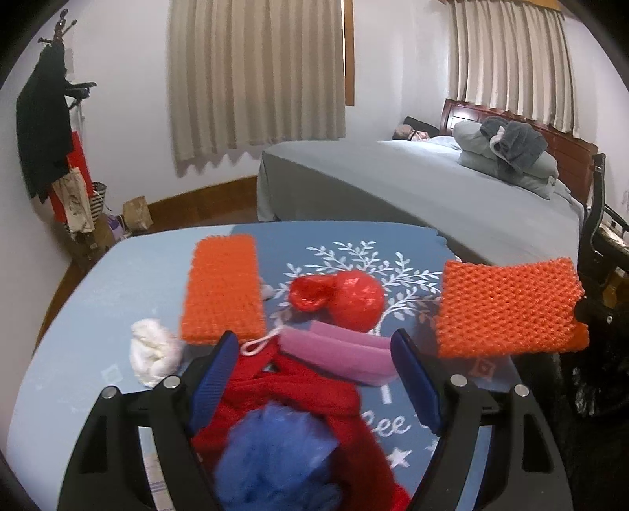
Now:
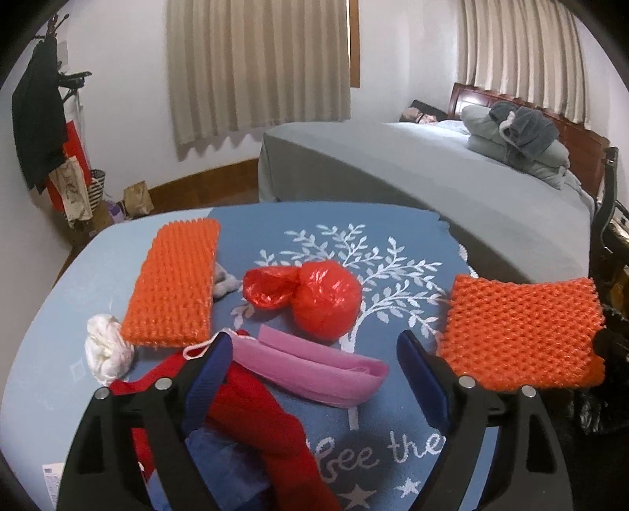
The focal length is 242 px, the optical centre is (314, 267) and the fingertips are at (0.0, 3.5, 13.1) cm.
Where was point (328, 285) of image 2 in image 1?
[360, 288]
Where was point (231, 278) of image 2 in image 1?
[268, 288]
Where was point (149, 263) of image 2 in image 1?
[197, 271]
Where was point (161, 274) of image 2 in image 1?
[213, 281]
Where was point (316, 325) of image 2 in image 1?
[351, 321]
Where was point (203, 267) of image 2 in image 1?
[249, 276]
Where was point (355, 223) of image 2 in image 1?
[366, 240]
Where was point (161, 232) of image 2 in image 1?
[201, 244]
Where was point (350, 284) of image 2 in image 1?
[376, 287]
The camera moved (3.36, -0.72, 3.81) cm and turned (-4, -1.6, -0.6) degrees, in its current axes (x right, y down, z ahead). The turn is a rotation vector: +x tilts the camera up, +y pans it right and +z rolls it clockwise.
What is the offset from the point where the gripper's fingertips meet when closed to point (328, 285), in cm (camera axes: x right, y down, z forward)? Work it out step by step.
In image 1: (360, 288)
Lens distortion: small
Without the rotation = (360, 288) rotated by (4, 1.6, 0.6) degrees = (367, 272)
Parallax in x = 367 - 328 = 39 px
Pixels from centre = 367 - 314 = 53 px
Depth = (focal length * move right - pixels from centre * move ahead) / parallax = (242 * 3.36 - 53 * 3.81) / 39 = (813.12 - 201.93) / 39 = 611.19 / 39 = 15.7 cm
Right of the camera = (x - centre x) * depth / focal length = (328 - 314) * 15.7 / 242 = 0.9 cm
Down from the camera = (y - centre y) * depth / focal length = (285 - 267) * 15.7 / 242 = 1.2 cm
From the fingertips = (right, down, depth) - fingertips = (0.9, 1.2, 15.7) - (0.0, 3.5, 13.1) = (0.9, -2.3, 2.6) cm
If I closed now, would that point be between the fingertips? no
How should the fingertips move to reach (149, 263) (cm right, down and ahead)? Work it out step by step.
In image 1: (197, 271)
Lens distortion: too large to triangulate
Depth by eye ~ 16.3 cm
Right of the camera ~ -13.3 cm
Down from the camera ~ -0.4 cm
From the fingertips = (right, down, depth) - fingertips = (-13.3, -0.4, 16.3) - (0.0, 3.5, 13.1) = (-13.3, -3.9, 3.2) cm
If I closed now, would that point be between the fingertips? no
